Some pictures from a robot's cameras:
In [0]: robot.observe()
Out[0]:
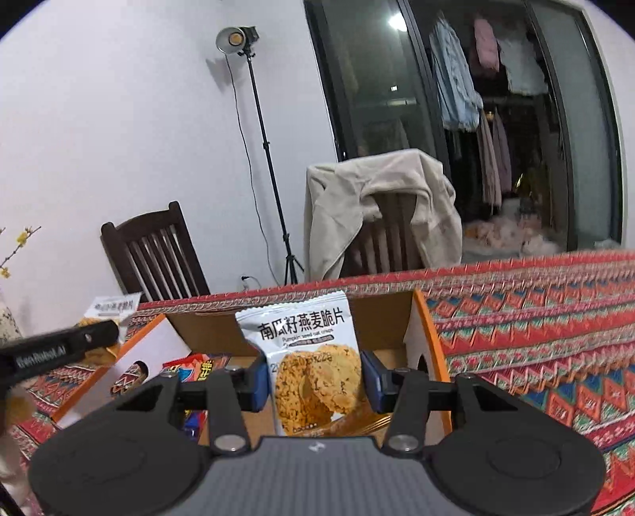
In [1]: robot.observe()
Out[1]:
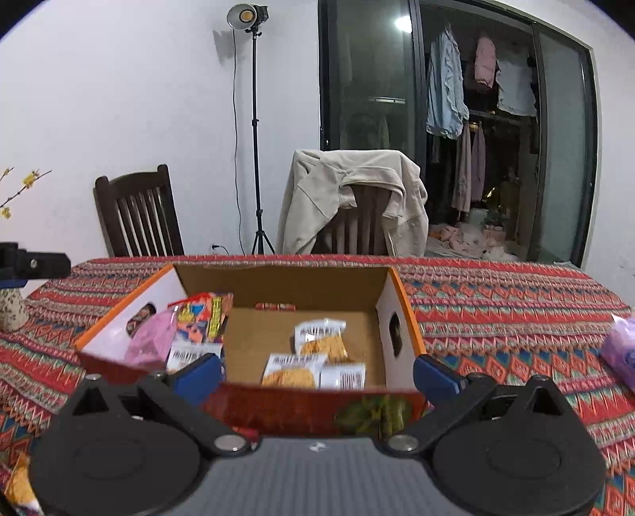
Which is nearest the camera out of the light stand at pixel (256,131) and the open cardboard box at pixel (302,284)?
open cardboard box
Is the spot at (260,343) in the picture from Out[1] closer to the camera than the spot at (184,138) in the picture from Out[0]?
Yep.
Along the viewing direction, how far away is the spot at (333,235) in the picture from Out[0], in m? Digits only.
1.02
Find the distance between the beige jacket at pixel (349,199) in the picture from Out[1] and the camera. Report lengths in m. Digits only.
1.09
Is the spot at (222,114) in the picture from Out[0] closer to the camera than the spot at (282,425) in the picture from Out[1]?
Nope.
